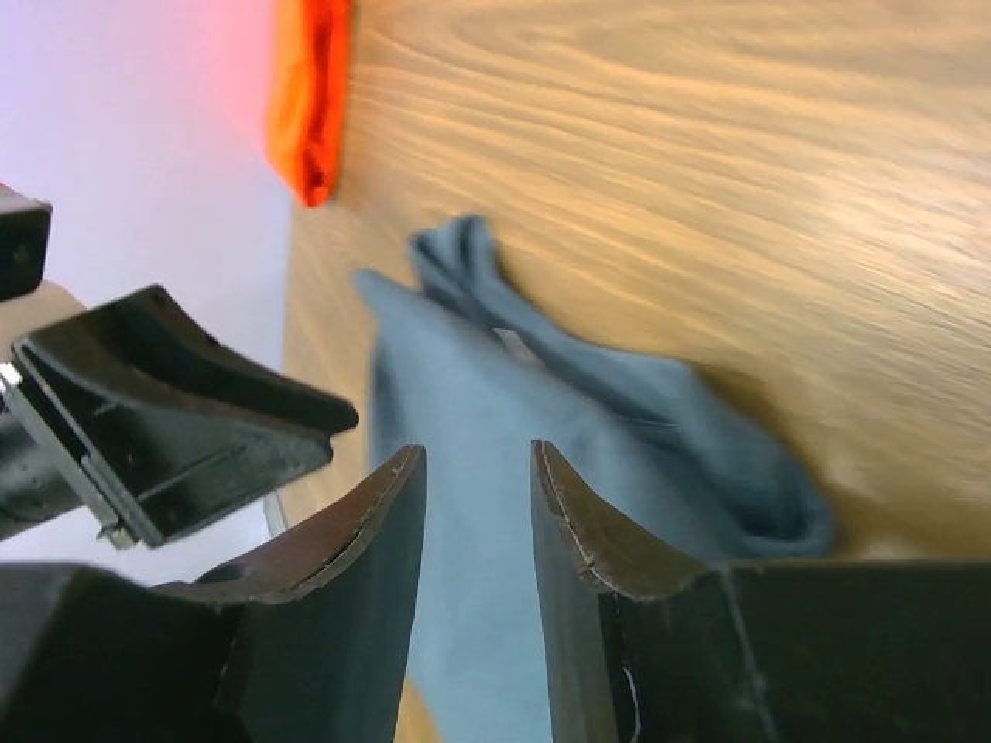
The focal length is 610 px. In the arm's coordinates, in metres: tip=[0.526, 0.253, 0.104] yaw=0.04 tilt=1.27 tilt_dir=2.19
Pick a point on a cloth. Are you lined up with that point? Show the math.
Cloth: at (638, 424)
Where the gripper would land, going straight down: (655, 445)
Error right in the image: about -0.012 m
Error up in the image: about 0.005 m
Image right, in the arm's axes = (cos(yaw), sin(yaw)) = (cos(0.04), sin(0.04)) = (0.999, 0.040)
Image up, in the arm's axes = (-sin(yaw), cos(yaw)) = (-0.040, 0.999)
Move = error right * image right + error up * image up = -0.012 * (0.999, 0.040) + 0.005 * (-0.040, 0.999) = (-0.012, 0.005) m
Target = tip + move = (0.526, 0.253) + (-0.012, 0.005) = (0.514, 0.258) m
Distance to move = sqrt((-0.012)^2 + 0.005^2) = 0.013 m
Lined up (within 0.02 m)? 0.013 < 0.02, so yes
